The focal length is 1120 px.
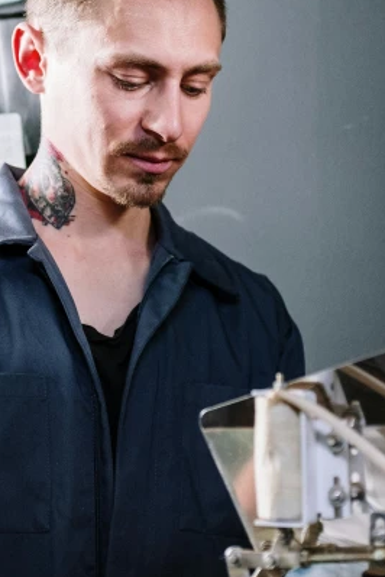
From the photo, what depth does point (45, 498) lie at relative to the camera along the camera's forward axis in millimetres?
1395

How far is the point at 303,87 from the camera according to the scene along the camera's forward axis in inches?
77.0

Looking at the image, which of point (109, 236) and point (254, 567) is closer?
point (254, 567)

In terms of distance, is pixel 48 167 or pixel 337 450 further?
pixel 48 167

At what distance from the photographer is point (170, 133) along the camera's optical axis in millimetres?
1432

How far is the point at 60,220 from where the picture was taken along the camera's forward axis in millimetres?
1597

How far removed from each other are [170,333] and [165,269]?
0.10 m

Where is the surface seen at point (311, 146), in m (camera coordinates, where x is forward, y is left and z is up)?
(1.94, -0.21, 0.25)

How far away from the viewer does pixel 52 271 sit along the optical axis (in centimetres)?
148

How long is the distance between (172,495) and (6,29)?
1.20 meters

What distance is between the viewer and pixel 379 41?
1878mm

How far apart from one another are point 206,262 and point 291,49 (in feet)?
1.69

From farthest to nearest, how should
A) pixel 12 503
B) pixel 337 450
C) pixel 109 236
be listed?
pixel 109 236 > pixel 12 503 > pixel 337 450

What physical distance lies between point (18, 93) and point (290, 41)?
2.01ft

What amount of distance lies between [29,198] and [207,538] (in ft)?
1.76

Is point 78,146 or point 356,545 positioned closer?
point 356,545

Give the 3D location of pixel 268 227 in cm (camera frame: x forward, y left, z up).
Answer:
(199, -13, 11)

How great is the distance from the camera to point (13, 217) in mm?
1514

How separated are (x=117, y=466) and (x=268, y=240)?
675 millimetres

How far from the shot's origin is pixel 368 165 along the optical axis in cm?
189

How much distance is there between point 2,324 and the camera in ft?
4.75

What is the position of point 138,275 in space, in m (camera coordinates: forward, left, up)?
(1.62, 0.08, 0.02)

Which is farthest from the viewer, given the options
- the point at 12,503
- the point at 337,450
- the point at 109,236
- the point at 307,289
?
the point at 307,289
